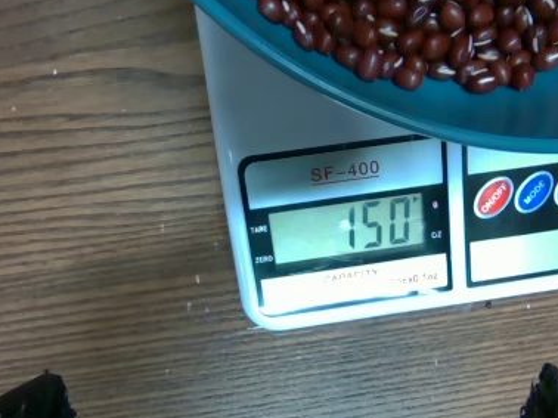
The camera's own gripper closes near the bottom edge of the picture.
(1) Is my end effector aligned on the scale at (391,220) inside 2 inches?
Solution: Yes
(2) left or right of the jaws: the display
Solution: Right
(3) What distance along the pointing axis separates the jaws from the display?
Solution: 3.0 inches
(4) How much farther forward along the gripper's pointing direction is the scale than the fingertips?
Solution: 3.1 inches
